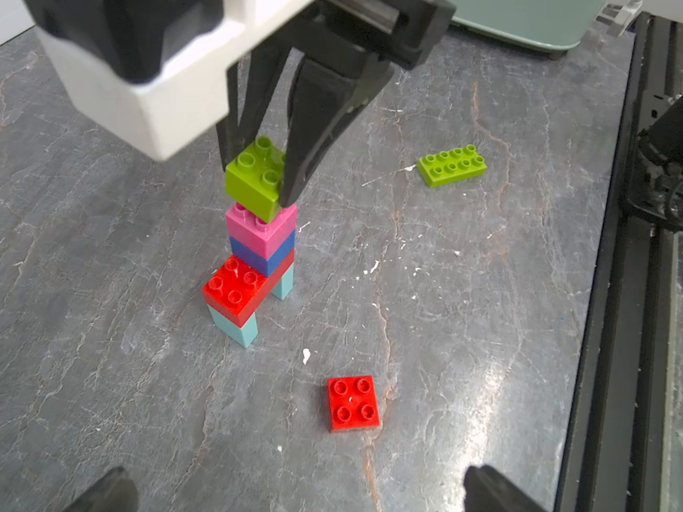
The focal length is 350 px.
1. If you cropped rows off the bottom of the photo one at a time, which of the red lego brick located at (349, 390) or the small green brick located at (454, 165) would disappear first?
the red lego brick
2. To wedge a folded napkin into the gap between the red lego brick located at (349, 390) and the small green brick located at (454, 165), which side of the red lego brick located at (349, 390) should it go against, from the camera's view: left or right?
right
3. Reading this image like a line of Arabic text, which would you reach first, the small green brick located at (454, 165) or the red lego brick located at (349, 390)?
the small green brick
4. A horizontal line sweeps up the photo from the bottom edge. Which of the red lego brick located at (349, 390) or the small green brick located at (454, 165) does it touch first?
the red lego brick
